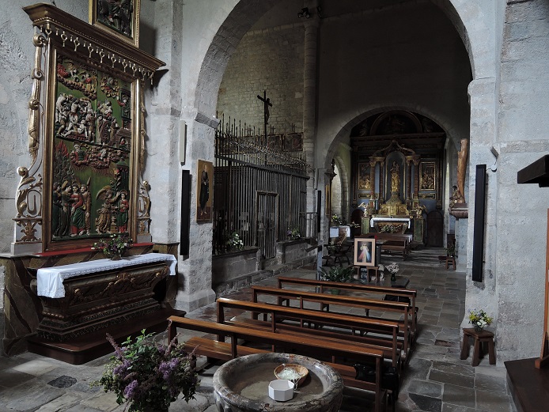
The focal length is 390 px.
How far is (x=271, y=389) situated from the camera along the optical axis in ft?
7.26

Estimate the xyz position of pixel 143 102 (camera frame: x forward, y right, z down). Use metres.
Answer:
(6.11, -2.07, -1.64)

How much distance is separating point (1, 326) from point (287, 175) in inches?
328

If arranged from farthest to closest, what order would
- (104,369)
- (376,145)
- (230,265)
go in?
1. (376,145)
2. (230,265)
3. (104,369)

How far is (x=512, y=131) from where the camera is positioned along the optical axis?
4.12 meters

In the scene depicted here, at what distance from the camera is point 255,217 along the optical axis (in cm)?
965

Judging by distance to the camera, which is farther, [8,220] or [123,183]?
[123,183]

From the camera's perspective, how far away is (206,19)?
21.2 ft

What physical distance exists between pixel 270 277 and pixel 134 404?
24.3ft

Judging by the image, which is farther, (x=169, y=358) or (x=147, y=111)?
(x=147, y=111)

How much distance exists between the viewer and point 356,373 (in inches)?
126

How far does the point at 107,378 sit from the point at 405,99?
1217 centimetres

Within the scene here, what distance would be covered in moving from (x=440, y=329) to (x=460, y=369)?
152cm

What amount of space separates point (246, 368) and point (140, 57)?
4.93 metres

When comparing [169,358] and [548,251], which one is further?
[548,251]

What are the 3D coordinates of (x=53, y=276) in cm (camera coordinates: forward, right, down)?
(420, -240, 76)

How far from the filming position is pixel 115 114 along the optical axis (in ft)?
18.5

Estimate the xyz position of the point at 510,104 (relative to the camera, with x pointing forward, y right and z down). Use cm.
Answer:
(413, 252, -108)

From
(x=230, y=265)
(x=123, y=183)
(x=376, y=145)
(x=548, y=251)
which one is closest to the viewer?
(x=548, y=251)

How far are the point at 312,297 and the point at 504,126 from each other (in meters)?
2.87

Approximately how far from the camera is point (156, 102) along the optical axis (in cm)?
637

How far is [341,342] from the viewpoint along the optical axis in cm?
387

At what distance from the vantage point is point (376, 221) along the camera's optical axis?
1798cm
